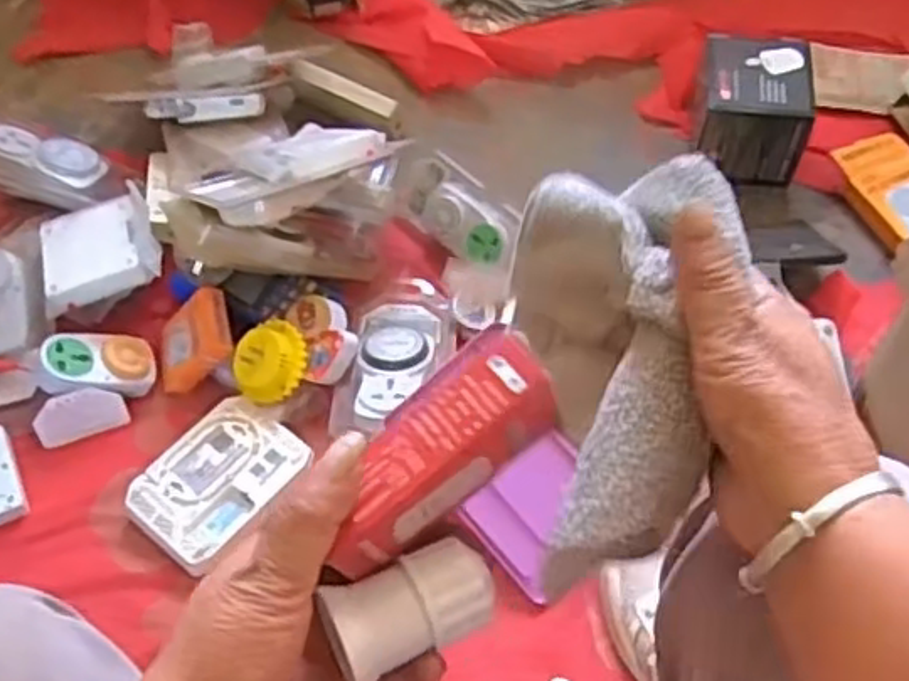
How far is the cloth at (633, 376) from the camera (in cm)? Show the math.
Opposite edges: (546, 176), (585, 578)
Physical span ≈ 15.7 cm
Apparent span = √((585 − 546)² + (578 − 176)²) = 404 px
Focal length ≈ 1000 px
Distance = focal length × physical span / apparent span = 1000 × 15.7 / 404 = 38.9 cm
